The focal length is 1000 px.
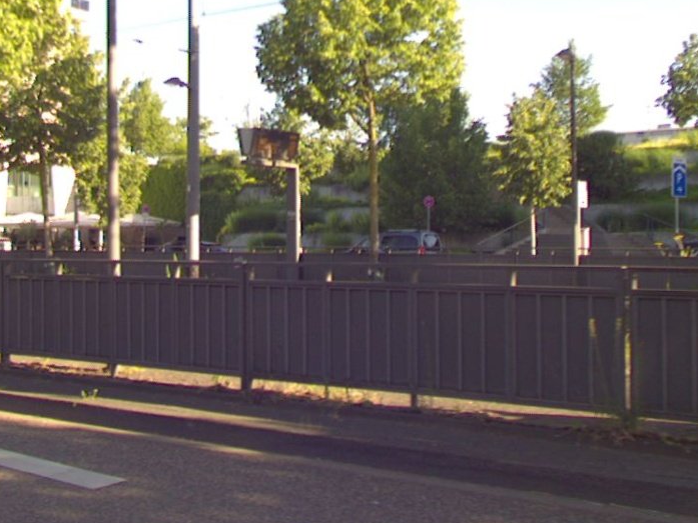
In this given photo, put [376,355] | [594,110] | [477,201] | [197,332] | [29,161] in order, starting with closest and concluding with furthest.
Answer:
[376,355] → [197,332] → [29,161] → [477,201] → [594,110]

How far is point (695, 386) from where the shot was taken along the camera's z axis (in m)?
5.85

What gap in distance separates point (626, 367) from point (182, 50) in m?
18.5

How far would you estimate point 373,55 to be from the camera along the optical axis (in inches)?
839

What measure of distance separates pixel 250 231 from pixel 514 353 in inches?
1959

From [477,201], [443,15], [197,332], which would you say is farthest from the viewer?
[477,201]

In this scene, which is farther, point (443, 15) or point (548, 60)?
point (548, 60)

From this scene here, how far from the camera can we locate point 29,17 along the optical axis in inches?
450

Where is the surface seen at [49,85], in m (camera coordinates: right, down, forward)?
(-7.36, -4.19, 23.80)

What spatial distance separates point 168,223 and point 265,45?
138 feet

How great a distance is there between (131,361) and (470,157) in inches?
1481

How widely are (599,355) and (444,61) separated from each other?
49.5ft

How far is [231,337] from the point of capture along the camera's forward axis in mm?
7631

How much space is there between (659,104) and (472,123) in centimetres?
1507

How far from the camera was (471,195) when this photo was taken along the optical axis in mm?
45321

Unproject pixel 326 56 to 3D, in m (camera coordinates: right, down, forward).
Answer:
(-0.44, -3.78, 18.77)

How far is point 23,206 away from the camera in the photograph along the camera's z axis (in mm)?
73318

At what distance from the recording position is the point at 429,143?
4882 centimetres

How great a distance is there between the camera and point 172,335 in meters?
7.88

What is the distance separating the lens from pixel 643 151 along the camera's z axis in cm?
5304

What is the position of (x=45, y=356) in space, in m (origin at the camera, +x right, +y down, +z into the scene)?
(-2.71, 0.83, 8.73)

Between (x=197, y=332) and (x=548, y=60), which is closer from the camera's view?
(x=197, y=332)

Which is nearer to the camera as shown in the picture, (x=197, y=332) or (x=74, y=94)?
(x=197, y=332)
